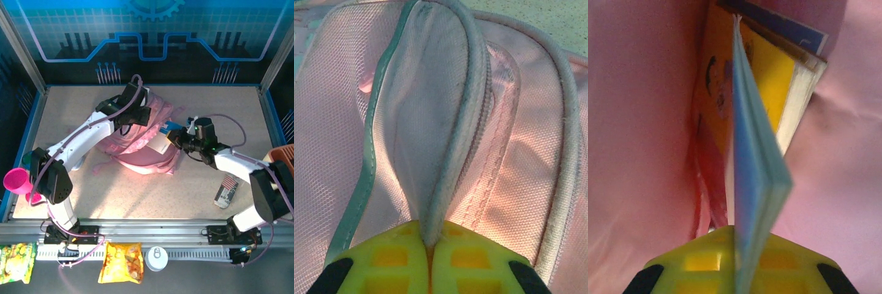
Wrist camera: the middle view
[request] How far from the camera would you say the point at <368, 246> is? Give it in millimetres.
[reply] 69 millimetres
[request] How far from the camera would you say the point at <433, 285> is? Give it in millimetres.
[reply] 54 millimetres
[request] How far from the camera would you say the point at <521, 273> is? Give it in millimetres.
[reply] 59 millimetres
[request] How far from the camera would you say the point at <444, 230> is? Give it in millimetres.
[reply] 80 millimetres
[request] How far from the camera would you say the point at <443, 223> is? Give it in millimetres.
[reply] 81 millimetres
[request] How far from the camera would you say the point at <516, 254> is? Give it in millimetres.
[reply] 67 millimetres
